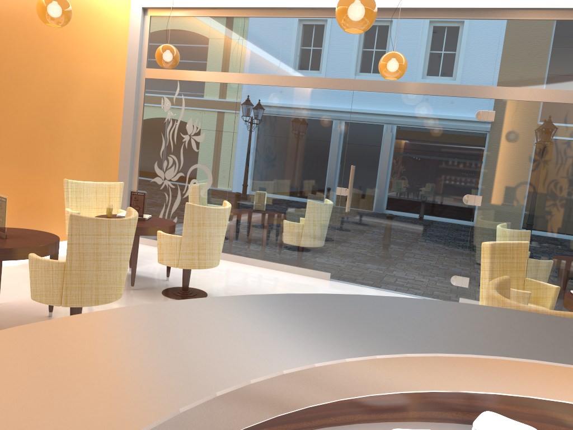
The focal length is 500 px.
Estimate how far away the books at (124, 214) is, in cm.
573.5
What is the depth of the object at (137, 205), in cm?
550.6
